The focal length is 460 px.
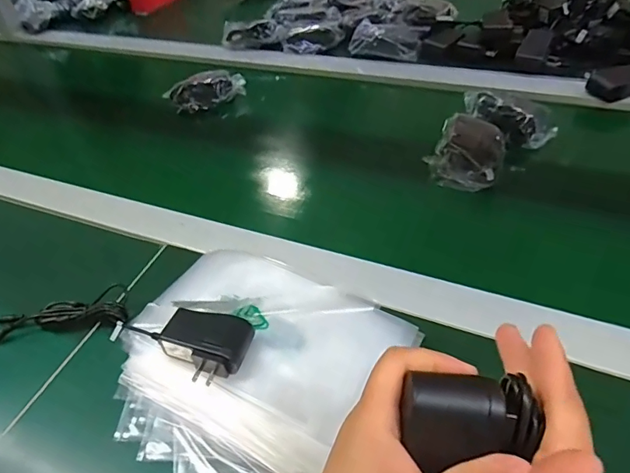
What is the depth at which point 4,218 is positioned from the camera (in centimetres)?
62.7

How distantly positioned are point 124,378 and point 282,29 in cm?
72.3

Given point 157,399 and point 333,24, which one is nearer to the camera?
point 157,399

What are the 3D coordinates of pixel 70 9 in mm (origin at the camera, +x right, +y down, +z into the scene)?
(-584, -541, 1074)

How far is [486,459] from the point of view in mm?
207

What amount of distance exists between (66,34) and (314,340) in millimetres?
1084

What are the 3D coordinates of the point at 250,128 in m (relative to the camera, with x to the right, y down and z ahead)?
(-0.142, -0.235, 1.012)

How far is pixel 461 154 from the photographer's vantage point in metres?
0.572

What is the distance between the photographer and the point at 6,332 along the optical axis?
0.442 meters

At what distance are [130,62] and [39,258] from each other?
68.6cm

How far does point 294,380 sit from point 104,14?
3.563 feet

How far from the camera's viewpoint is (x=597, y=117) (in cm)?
71.3

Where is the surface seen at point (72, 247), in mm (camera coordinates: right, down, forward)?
(-402, 19, 741)

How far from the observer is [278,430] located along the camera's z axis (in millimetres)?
355

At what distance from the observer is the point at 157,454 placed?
1.171 feet

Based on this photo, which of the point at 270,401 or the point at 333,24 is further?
the point at 333,24

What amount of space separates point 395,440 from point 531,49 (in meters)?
0.728

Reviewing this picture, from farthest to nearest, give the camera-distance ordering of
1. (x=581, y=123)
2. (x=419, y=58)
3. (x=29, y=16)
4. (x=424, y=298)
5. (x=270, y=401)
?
1. (x=29, y=16)
2. (x=419, y=58)
3. (x=581, y=123)
4. (x=424, y=298)
5. (x=270, y=401)

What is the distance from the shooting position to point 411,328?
16.39 inches

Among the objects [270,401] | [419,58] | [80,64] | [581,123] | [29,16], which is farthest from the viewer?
[80,64]

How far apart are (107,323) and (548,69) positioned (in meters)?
0.731

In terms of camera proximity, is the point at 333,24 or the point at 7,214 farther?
the point at 333,24

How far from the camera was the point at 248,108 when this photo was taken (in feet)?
3.260
